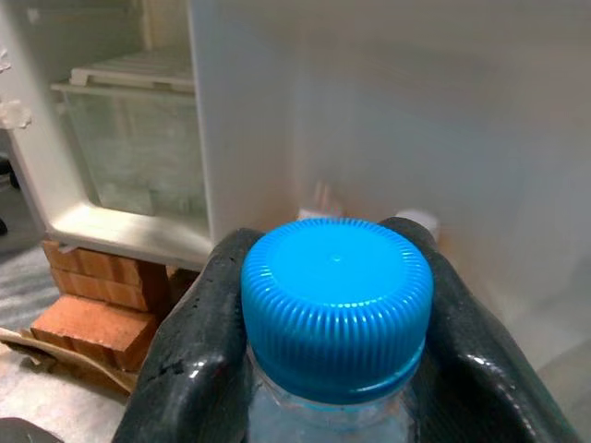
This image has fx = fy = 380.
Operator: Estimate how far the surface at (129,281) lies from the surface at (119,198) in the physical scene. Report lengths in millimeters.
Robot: Approximately 154 millimeters
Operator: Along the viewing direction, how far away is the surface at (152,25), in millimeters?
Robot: Approximately 759 millimeters
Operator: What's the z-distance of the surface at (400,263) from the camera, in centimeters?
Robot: Approximately 6.4 centimeters
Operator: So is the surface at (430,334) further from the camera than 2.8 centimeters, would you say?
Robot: Yep
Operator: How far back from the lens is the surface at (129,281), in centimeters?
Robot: Approximately 69.7 centimeters
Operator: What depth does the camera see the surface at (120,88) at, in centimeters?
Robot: Approximately 56.5 centimeters
